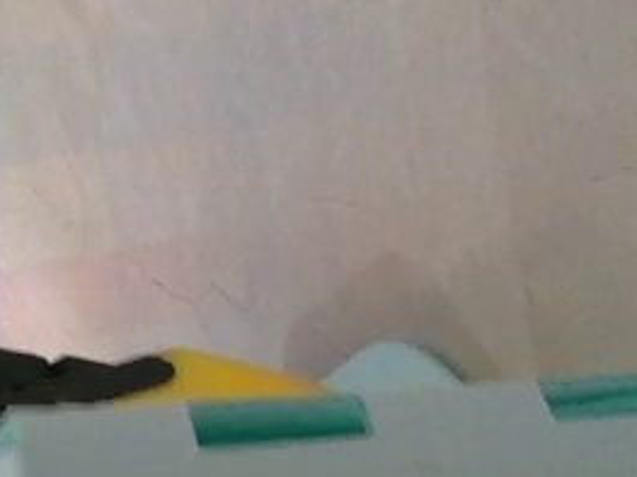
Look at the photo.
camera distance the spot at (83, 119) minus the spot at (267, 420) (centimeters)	22.2
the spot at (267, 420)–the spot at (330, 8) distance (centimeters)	12.1
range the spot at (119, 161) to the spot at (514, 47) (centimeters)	16.7
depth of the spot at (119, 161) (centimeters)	29.9
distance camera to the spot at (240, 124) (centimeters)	23.5
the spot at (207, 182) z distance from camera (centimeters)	25.5
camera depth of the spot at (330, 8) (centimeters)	19.9
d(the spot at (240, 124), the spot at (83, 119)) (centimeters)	10.3
